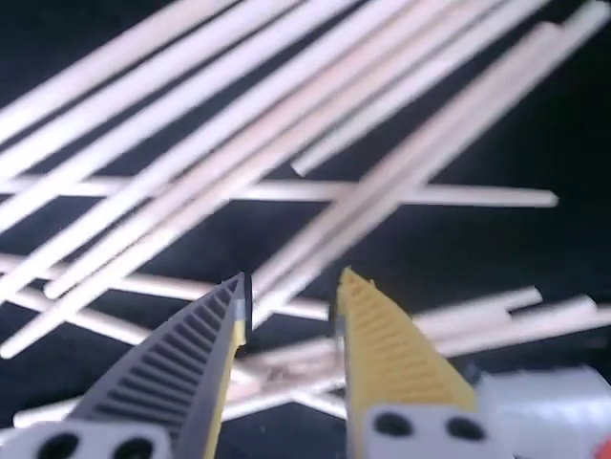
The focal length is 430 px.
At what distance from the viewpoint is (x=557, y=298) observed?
0.16m

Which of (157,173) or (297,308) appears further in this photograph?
(297,308)

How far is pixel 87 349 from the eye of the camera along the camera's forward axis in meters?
0.16

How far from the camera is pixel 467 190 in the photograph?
14.0cm

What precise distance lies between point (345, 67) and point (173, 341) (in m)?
0.08

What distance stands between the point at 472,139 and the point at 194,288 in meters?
0.10

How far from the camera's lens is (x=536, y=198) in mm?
142

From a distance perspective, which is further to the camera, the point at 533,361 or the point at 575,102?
the point at 533,361

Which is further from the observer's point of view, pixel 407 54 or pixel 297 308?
pixel 297 308

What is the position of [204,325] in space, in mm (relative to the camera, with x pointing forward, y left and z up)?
(108, 22, -25)

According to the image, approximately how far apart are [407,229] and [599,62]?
0.07m

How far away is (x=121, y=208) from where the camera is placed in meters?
0.13

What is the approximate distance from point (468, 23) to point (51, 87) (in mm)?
114

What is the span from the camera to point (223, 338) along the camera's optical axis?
0.10 metres

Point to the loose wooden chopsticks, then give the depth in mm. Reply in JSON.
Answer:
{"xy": [321, 151], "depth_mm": 132}

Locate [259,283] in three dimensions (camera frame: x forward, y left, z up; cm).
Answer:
(15.2, 1.3, -2.1)

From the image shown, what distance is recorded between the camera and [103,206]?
0.13m

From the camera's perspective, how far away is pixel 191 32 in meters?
0.11
